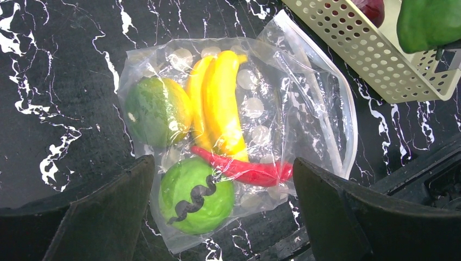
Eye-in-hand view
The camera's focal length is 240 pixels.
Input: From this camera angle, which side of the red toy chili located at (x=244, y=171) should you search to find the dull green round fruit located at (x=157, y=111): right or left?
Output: Left
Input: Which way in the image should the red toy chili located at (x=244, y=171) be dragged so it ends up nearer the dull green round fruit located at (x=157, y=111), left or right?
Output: Left
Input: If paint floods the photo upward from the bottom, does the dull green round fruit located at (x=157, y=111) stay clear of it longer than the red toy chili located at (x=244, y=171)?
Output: Yes
